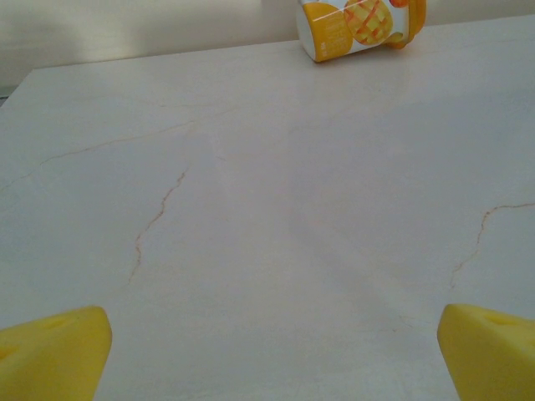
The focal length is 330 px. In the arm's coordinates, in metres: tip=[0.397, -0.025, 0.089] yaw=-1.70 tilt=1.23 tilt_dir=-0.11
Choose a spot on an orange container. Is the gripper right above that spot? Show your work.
Orange container: at (359, 25)
Spot straight below the gripper: (282, 394)
Error right in the image: about 0.087 m
Error up in the image: about 0.311 m
Image right, in the arm's axes = (cos(yaw), sin(yaw)) = (cos(-1.70), sin(-1.70)) = (-0.129, -0.992)
Image up, in the arm's axes = (-sin(yaw), cos(yaw)) = (0.992, -0.129)
Move = error right * image right + error up * image up = 0.087 * (-0.129, -0.992) + 0.311 * (0.992, -0.129) = (0.297, -0.126) m
New position = tip + move = (0.397, -0.025) + (0.297, -0.126) = (0.694, -0.151) m
Distance to move = sqrt(0.297^2 + (-0.126)^2) = 0.323 m
Lined up (within 0.02 m)? 0.323 >= 0.02, so no
